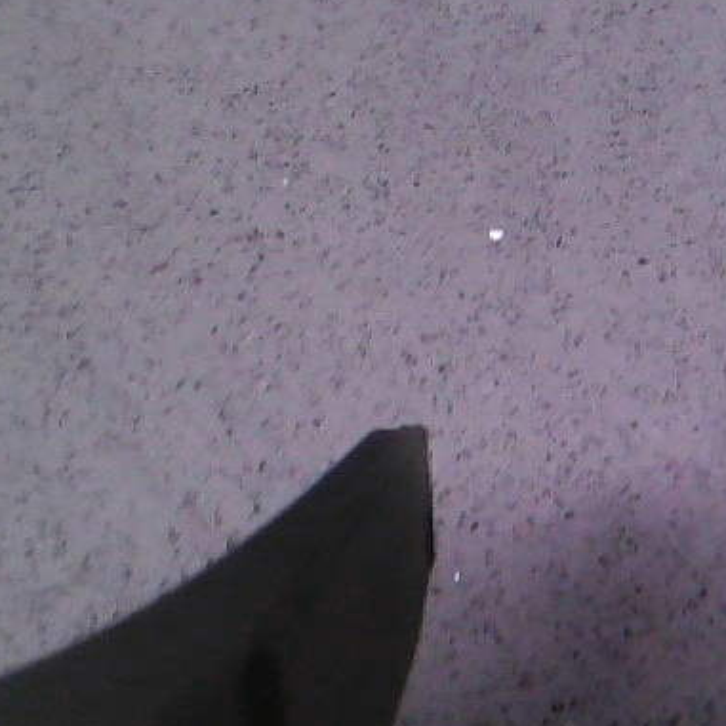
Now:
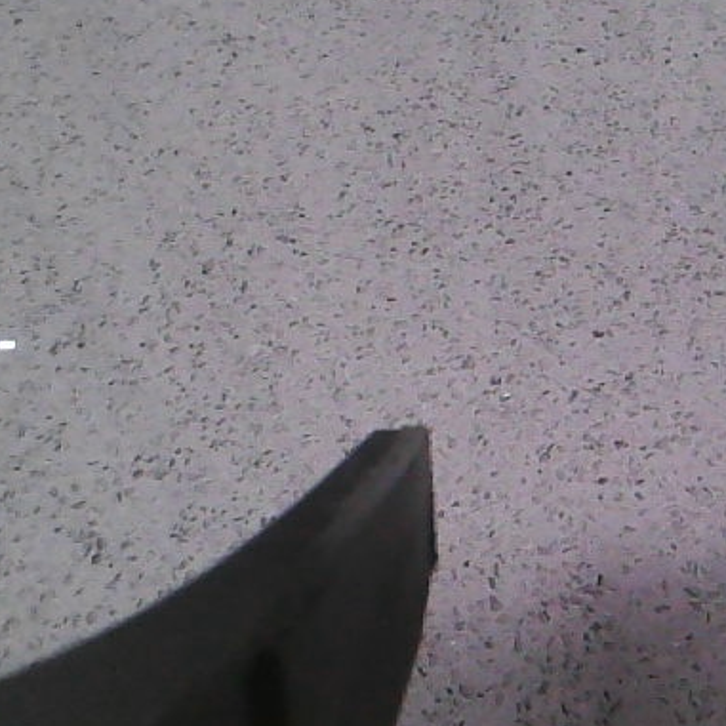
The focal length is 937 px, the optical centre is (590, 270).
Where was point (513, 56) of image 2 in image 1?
[568, 266]
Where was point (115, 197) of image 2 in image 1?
[123, 444]
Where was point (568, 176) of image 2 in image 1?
[630, 432]
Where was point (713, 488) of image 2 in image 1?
out of view
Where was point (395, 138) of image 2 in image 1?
[437, 373]
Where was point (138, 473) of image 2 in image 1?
out of view
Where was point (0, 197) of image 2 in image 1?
out of view
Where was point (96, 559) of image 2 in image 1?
out of view
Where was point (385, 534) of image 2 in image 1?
on the gripper
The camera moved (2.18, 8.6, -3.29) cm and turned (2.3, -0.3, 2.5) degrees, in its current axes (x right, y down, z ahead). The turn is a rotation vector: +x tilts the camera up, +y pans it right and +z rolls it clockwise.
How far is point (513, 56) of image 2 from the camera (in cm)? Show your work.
Match in image 1: (568, 266)
Lens distortion: small
Corrected for the turn = (568, 266) rotated by (-2.3, 0.3, -2.5) degrees = (574, 304)
Shift in y = 304 − 56 = 248 px
Pixels from centre = 304 − 270 = 34 px
Depth = (focal length × move down − pixels from centre × move ahead) / shift = (937 × 8.6 − 34 × (-3.29)) / 248 = (8058.2 − (-111.86)) / 248 = 8170.06 / 248 = 32.9 cm
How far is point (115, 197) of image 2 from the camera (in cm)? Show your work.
Match in image 1: (123, 444)
Lens distortion: small
Corrected for the turn = (123, 444) rotated by (-2.3, 0.3, -2.5) degrees = (134, 503)
Shift in y = 503 − 197 = 306 px
Pixels from centre = 503 − 270 = 233 px
Depth = (focal length × move down − pixels from centre × move ahead) / shift = (937 × 8.6 − 233 × (-3.29)) / 306 = (8058.2 − (-766.57)) / 306 = 8824.77 / 306 = 28.8 cm
